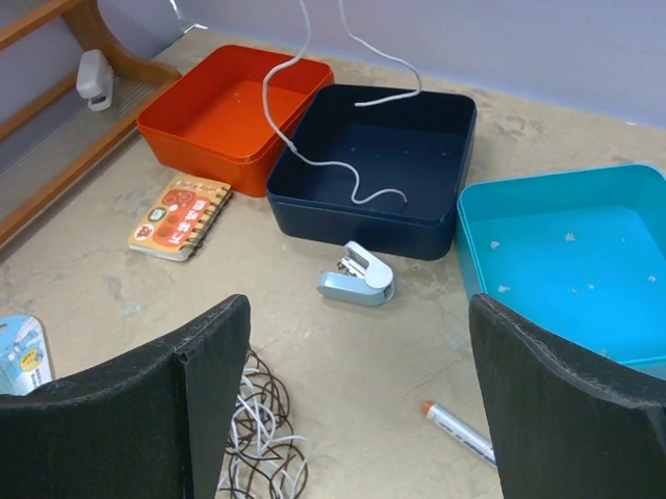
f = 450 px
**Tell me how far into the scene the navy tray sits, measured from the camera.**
41.7 cm

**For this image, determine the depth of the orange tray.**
52.2 cm

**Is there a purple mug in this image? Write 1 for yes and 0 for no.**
0

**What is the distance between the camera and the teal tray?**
40.2 cm

